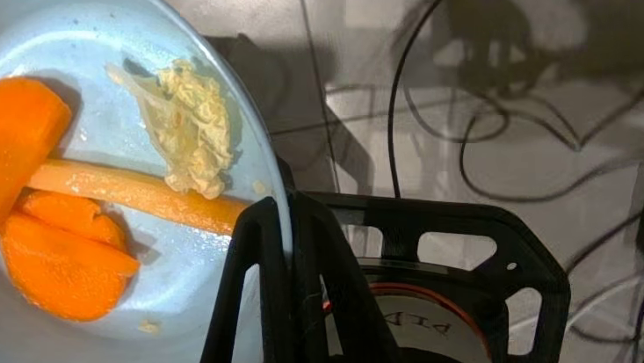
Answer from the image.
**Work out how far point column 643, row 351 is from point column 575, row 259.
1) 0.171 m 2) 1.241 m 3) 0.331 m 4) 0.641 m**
1

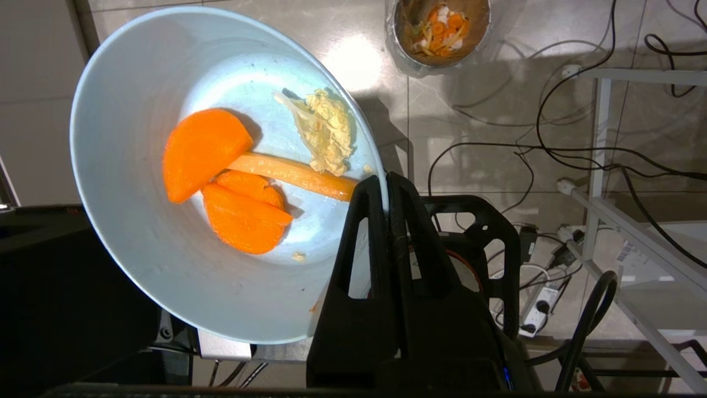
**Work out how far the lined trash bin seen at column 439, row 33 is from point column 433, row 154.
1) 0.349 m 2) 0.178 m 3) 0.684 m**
1

